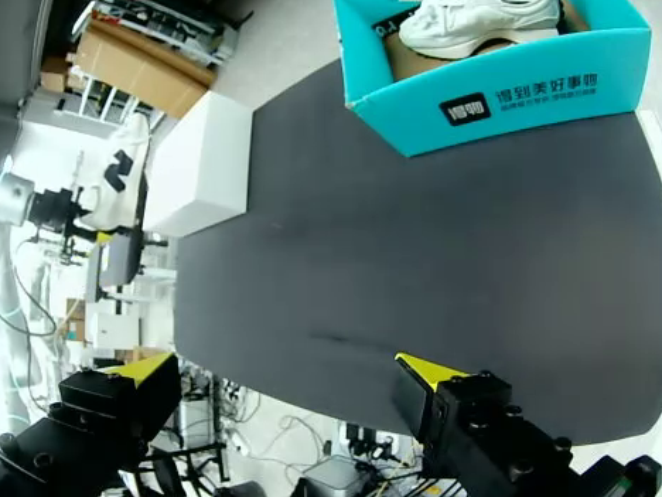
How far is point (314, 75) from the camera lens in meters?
0.61

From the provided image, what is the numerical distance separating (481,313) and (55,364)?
205.4cm

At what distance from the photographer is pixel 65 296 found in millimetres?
2877

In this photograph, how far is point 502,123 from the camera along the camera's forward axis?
321 mm

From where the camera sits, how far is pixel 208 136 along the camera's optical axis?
61.7cm

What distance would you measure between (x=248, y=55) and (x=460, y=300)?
3091 millimetres

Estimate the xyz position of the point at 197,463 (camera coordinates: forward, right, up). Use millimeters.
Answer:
(1818, -1031, -1790)

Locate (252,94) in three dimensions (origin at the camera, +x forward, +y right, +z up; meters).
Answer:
(2.284, -0.638, 1.341)

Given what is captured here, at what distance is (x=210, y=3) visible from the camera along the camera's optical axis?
3.18m

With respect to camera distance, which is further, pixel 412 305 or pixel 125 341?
pixel 125 341

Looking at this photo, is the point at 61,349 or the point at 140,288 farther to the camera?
the point at 140,288

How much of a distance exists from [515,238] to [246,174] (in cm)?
59.7

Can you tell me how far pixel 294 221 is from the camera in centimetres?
57.6

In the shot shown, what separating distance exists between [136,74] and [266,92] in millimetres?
1807

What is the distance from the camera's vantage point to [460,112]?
31.3 centimetres

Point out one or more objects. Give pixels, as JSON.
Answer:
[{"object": "teal shoebox", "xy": [526, 77]}]

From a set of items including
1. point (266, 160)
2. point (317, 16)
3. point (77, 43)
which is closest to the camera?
point (266, 160)

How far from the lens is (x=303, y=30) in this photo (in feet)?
6.49
